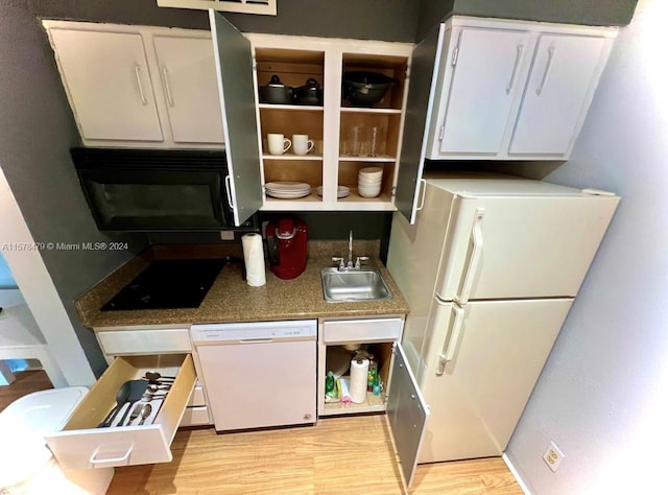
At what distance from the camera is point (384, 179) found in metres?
1.62

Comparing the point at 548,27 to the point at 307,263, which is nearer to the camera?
the point at 548,27

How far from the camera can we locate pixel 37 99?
106 cm

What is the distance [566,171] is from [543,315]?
69 cm

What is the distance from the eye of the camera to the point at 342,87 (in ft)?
4.50

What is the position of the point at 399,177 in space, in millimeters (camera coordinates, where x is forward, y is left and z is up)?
(1392, -337, 364)

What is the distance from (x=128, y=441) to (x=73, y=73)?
1.49 m

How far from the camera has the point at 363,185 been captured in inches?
58.9

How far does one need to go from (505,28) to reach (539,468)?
2.01m

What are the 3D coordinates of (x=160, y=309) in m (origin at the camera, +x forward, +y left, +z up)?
(1.32, 0.85, -0.30)

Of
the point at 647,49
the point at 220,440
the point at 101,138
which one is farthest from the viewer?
the point at 220,440

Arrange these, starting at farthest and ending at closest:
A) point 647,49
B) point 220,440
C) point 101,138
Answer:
point 220,440 > point 101,138 > point 647,49

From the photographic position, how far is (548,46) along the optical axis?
1.08 meters

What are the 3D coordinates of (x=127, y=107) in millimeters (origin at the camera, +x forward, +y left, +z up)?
(1206, 924, 629)

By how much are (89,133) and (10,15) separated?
412 mm

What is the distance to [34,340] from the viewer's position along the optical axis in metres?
1.30

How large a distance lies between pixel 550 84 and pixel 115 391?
7.86 ft

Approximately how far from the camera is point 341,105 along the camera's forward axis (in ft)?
4.61

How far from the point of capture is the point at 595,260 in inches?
43.3

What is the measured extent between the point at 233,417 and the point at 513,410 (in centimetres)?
152

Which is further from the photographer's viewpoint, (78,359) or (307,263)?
(307,263)

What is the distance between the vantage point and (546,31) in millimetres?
1061

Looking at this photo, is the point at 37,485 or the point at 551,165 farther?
the point at 551,165
